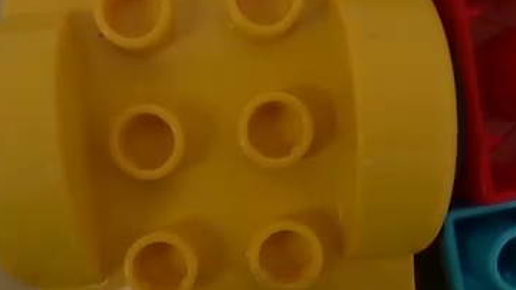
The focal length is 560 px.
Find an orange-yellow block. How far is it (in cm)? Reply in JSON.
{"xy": [210, 132], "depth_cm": 6.8}
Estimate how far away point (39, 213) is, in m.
0.062
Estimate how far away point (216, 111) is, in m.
0.067
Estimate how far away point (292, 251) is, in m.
0.069
